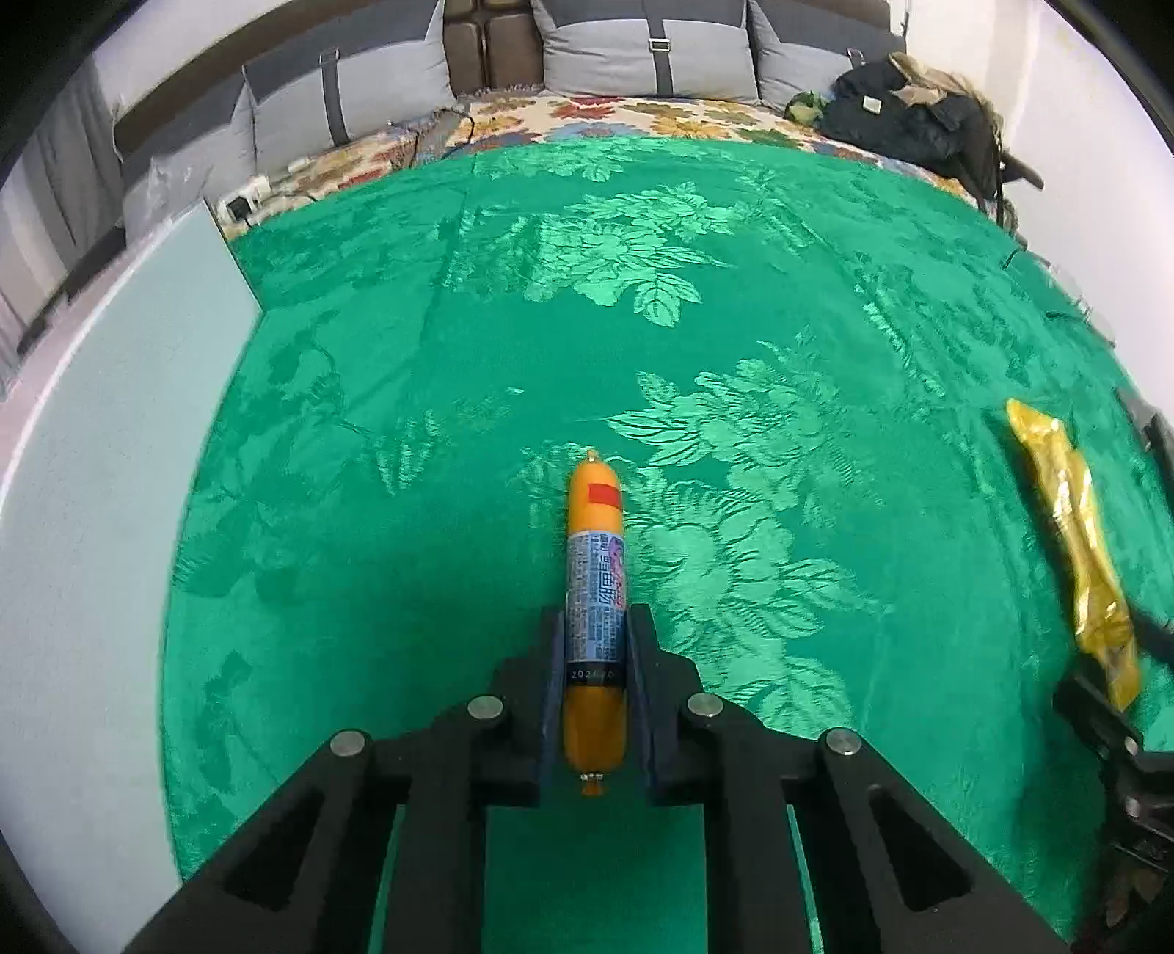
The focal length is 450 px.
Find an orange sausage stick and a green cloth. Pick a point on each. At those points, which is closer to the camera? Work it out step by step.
Orange sausage stick: at (596, 587), depth ≈ 11.7 cm
Green cloth: at (439, 439), depth ≈ 16.3 cm
Depths: 11.7 < 16.3
Closer: orange sausage stick
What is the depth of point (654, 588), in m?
0.133
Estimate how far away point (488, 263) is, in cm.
22.2
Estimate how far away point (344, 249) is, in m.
0.253
